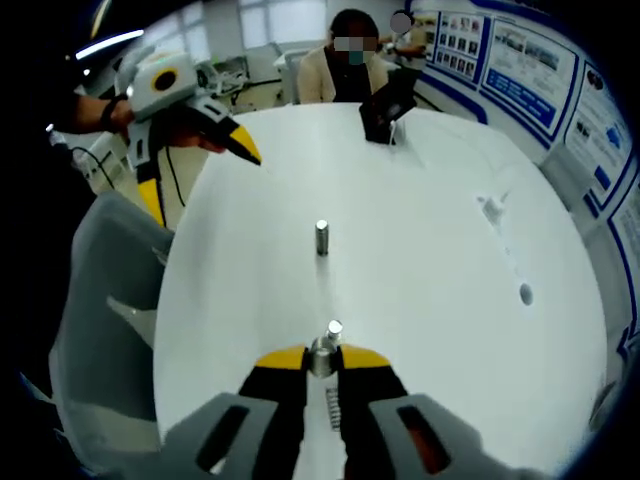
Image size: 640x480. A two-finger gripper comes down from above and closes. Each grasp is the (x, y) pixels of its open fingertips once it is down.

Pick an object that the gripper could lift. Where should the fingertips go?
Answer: [[312, 239], [332, 243]]

